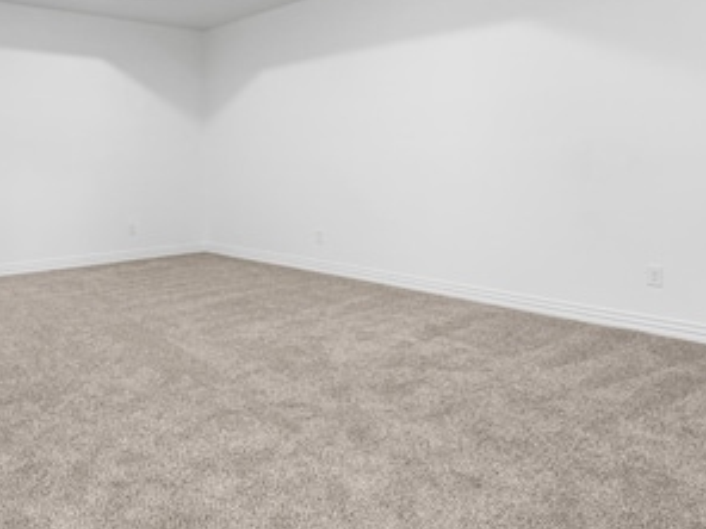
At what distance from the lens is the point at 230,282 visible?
4.79 metres

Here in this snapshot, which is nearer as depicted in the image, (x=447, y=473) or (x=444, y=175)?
(x=447, y=473)

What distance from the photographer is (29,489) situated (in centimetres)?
170

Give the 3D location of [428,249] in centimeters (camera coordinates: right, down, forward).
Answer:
(50, -16, 475)

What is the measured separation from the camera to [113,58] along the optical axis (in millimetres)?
5196

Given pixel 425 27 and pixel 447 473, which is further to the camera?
pixel 425 27

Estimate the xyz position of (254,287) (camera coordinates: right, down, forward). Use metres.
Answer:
(-0.84, 0.17, 4.66)

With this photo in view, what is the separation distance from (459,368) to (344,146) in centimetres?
256

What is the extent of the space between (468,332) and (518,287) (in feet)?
2.66

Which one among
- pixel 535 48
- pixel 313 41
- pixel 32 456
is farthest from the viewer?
pixel 313 41

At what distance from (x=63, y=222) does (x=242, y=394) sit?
3510 millimetres

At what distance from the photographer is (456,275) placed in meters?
4.63

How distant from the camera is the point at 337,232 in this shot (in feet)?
17.3

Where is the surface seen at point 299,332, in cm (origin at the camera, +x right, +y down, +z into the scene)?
(-36, 38, 354)

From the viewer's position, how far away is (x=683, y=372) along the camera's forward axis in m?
3.30

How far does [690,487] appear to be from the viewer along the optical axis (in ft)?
7.27

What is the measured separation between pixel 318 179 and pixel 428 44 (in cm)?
154

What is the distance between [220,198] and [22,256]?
2199 mm

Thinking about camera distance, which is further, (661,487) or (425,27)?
(425,27)

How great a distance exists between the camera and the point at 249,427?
2271mm

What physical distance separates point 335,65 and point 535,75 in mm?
1710

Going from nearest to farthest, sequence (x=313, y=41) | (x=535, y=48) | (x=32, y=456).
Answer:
(x=32, y=456) → (x=535, y=48) → (x=313, y=41)

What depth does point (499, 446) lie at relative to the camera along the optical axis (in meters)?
2.34
